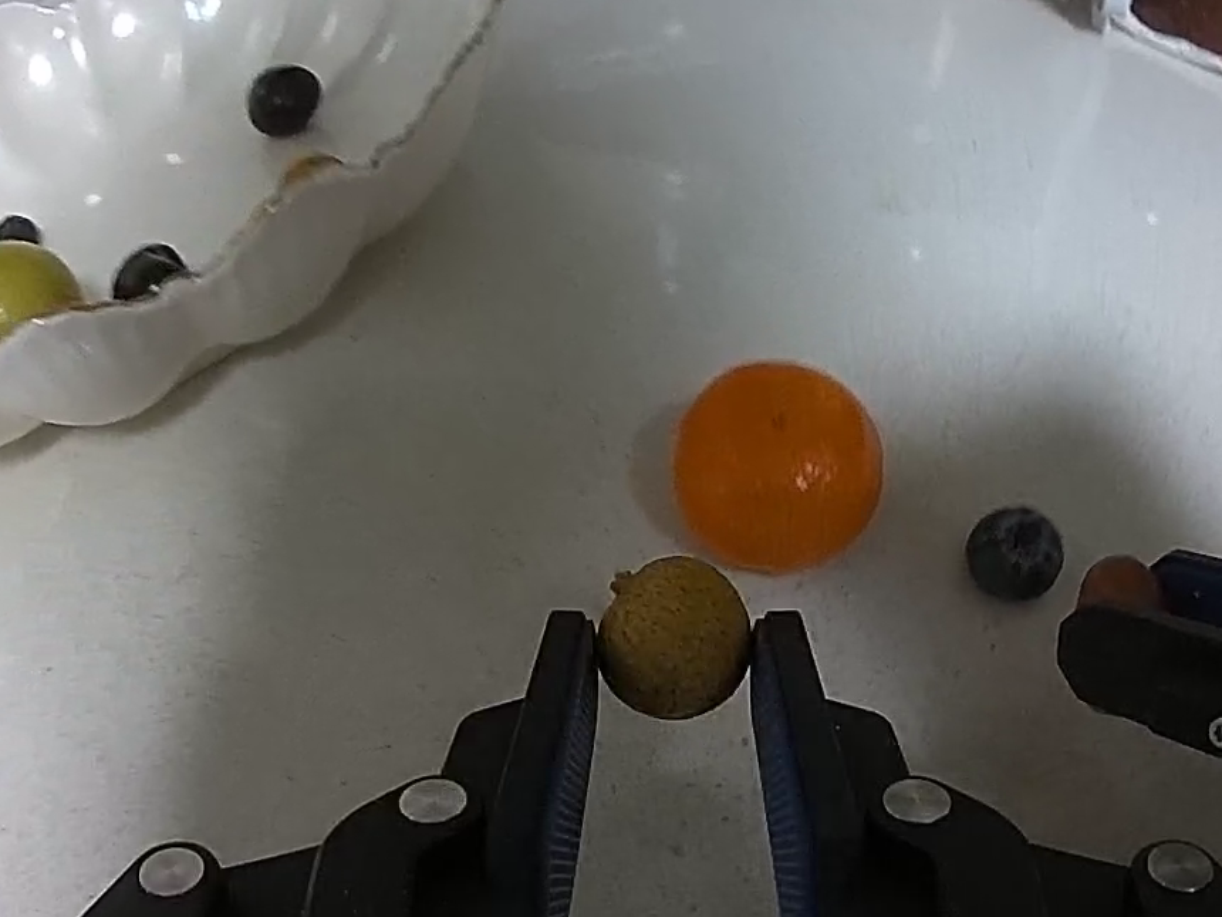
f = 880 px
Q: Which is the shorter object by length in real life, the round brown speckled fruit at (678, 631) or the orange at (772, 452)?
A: round brown speckled fruit
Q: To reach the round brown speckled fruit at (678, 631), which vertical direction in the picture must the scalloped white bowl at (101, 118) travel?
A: down
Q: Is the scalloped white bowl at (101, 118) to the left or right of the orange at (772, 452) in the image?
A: left
